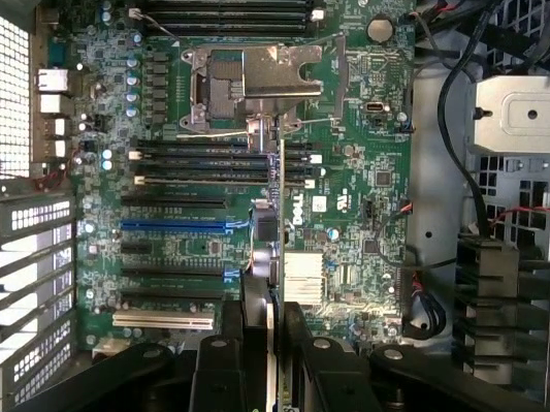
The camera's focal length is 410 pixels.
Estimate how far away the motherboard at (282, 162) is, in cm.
34.6
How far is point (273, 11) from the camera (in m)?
0.332
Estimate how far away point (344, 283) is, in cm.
34.4
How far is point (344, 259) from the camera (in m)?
0.343
